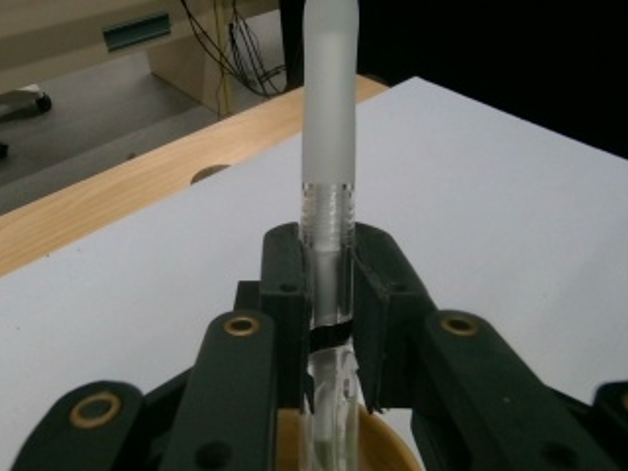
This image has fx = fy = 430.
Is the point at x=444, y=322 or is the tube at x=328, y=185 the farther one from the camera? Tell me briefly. The tube at x=328, y=185, it's more distant.
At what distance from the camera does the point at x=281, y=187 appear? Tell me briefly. The depth is 13.1 inches.
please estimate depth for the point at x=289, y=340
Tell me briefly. Its depth is about 3.0 inches.
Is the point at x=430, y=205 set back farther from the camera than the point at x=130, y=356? Yep
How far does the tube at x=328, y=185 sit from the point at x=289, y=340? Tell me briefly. Just about 1.4 inches.
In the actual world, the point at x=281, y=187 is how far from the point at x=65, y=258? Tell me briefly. Around 6.4 inches, point to point.
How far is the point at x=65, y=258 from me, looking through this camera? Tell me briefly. Approximately 10.6 inches.
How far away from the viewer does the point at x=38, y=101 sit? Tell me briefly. It's 62.0 inches away.
